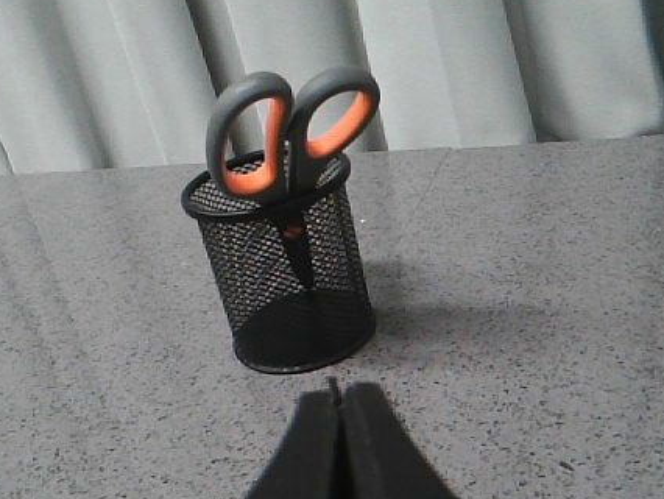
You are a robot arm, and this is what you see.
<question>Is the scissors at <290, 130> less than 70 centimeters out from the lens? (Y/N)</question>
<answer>Y</answer>
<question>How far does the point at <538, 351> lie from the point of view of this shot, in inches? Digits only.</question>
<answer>14.8</answer>
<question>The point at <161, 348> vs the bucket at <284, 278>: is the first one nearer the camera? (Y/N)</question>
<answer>N</answer>
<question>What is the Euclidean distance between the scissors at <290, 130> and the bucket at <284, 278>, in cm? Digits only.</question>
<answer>8.7</answer>
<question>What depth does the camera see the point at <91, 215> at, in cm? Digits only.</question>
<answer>67.9</answer>
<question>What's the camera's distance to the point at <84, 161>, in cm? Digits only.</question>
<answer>80.4</answer>
